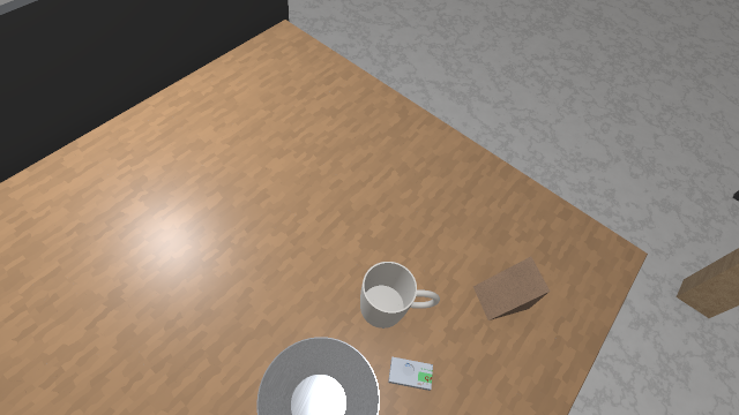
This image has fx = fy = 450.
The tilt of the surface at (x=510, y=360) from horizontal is 0 deg.
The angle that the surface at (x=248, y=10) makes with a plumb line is 0 deg.
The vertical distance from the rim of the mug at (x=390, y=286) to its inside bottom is 3.0 inches.
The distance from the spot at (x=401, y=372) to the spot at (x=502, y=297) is 8.0 inches.
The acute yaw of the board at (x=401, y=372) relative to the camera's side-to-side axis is 9 deg.
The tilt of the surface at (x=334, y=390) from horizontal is 0 deg.
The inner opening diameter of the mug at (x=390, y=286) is 2.9 inches.
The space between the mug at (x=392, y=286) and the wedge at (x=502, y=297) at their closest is 3.6 inches.
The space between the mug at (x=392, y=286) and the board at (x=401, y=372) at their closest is 1.8 inches.
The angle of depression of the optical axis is 57 deg.
